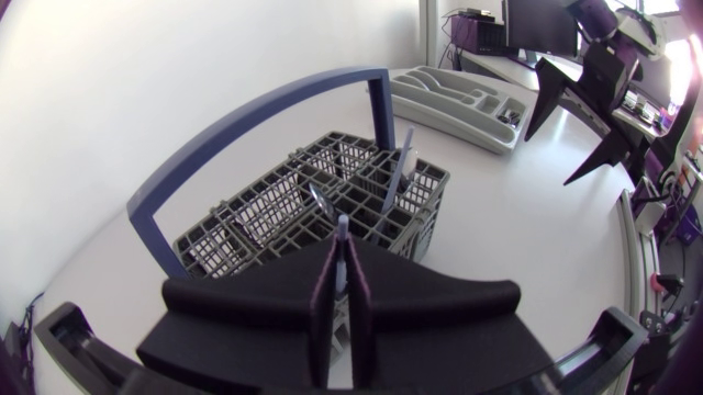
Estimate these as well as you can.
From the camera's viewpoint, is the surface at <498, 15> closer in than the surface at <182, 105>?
No
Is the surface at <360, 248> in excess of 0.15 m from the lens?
No
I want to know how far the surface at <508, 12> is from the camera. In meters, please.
0.760 m
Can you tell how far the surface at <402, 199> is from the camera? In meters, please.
0.194 m
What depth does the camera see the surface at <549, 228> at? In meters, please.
0.268 m
